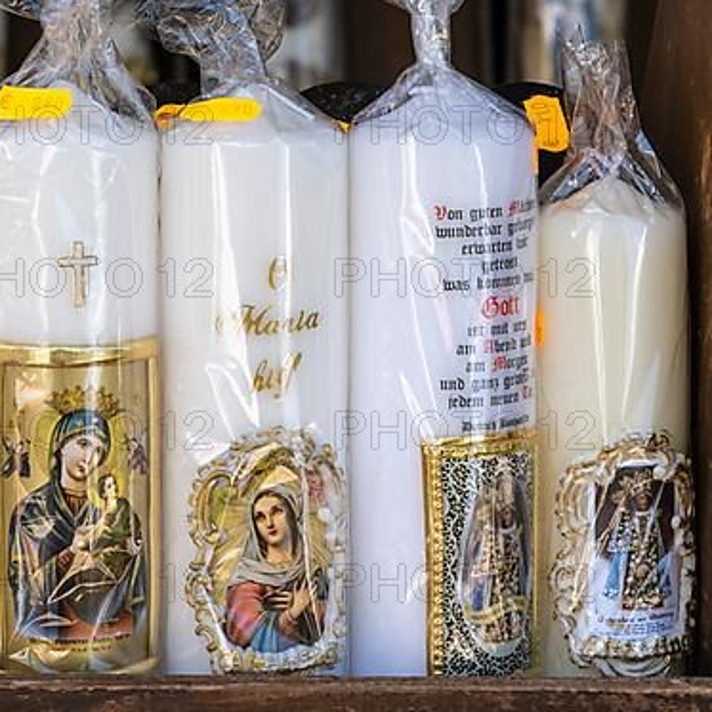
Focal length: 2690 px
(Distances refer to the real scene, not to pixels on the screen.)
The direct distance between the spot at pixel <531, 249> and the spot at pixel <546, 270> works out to 1.3 centimeters.
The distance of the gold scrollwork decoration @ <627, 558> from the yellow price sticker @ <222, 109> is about 19.4 centimeters.
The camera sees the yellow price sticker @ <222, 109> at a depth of 85.3 centimeters.
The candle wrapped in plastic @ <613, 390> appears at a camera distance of 87.0 centimeters.
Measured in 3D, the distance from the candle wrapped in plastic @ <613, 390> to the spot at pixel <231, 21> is 17.4 centimeters.
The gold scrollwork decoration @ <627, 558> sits 86.6 centimeters from the camera.
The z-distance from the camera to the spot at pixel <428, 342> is 85.8 centimeters.
